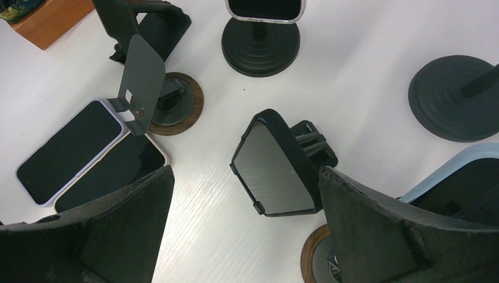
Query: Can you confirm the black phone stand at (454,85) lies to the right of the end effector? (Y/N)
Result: Y
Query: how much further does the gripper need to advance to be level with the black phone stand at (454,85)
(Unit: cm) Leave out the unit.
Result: 16.8
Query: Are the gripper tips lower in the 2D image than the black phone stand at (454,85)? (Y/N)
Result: Y
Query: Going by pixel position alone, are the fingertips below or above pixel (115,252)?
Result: above
